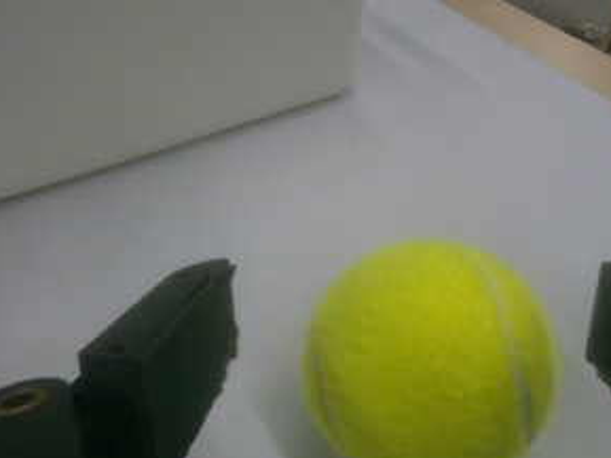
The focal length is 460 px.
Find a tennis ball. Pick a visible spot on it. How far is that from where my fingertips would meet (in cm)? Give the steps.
Where the fingertips would meet: at (405, 279), depth: about 11.2 cm
Tennis ball: at (430, 355), depth: about 9.7 cm
Ahead = object depth - fingertip depth = 9.7 - 11.2 = -1.5 cm
Right of the fingertips: about 0.4 cm
Down from the fingertips: about 1.5 cm
Total distance = sqrt(ahead^2 + right^2 + down^2) = sqrt((-1.5)^2 + 0.4^2 + 1.5^2) = 2.2 cm
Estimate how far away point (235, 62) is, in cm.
21.0
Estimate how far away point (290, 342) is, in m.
0.165
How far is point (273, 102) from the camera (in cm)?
23.8
